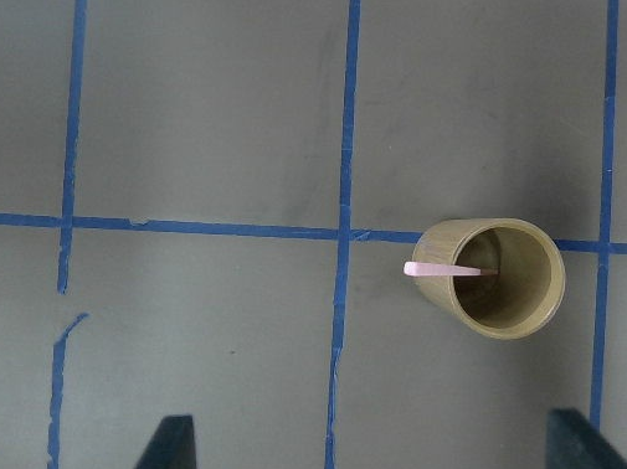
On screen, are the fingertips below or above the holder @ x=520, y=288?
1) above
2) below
2) below

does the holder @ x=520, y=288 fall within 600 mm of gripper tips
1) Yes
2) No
1) Yes

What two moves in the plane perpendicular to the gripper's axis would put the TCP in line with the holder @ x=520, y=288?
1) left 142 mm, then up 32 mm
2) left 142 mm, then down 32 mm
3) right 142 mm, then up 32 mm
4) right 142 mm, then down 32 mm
4) right 142 mm, then down 32 mm

